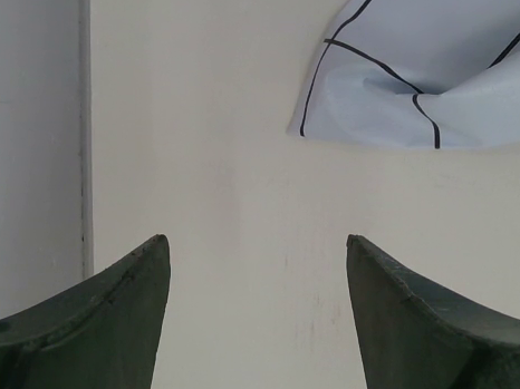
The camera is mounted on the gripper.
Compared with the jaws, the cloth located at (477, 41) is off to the right.
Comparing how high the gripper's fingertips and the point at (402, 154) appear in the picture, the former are lower.
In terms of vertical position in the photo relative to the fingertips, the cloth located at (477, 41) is further up.
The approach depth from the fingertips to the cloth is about 13.7 centimeters.
